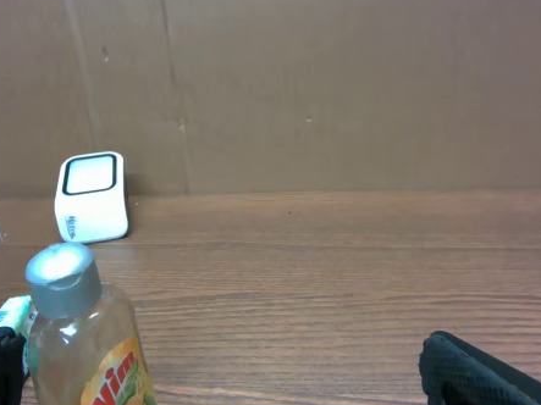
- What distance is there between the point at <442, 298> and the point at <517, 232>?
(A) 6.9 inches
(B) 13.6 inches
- (A)
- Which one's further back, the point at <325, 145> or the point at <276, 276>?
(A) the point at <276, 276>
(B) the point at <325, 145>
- (B)
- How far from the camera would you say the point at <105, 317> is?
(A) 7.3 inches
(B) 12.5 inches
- (A)
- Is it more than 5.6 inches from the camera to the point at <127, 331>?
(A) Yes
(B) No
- (A)
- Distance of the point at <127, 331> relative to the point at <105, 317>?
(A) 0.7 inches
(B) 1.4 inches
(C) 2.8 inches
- (A)
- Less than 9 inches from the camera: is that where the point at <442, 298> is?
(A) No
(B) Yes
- (A)
